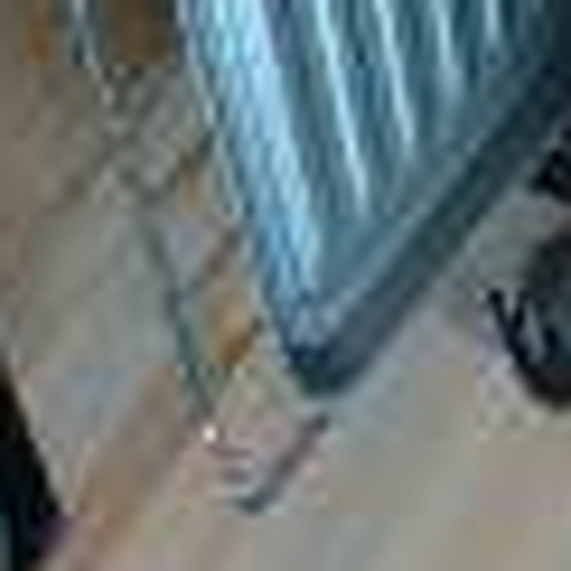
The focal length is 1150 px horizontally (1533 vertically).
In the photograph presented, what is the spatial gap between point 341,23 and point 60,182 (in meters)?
0.11

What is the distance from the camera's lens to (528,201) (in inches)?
15.78

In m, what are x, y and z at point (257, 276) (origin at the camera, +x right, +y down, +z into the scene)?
(-0.007, -0.002, 0.306)

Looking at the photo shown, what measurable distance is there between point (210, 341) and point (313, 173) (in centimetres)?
13.3

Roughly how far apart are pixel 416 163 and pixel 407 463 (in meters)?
0.23

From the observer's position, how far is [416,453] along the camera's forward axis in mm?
570

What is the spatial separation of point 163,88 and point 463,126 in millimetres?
108

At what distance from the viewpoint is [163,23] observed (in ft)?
1.30

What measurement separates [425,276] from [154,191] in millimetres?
108

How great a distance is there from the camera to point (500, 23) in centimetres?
36.5

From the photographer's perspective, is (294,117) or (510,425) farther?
(510,425)

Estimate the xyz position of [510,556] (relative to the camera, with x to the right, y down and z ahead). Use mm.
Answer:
(128, 116, 662)

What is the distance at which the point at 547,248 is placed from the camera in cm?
40.1

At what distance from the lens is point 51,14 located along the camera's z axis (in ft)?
1.20

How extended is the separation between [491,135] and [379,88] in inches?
2.15

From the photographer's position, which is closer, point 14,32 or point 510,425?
point 14,32

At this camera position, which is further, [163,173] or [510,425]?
[510,425]

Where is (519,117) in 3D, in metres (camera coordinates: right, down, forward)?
(0.077, -0.041, 0.375)

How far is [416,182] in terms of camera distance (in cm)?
35.5

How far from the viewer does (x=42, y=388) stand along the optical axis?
1.294ft

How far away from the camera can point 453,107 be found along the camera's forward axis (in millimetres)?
359
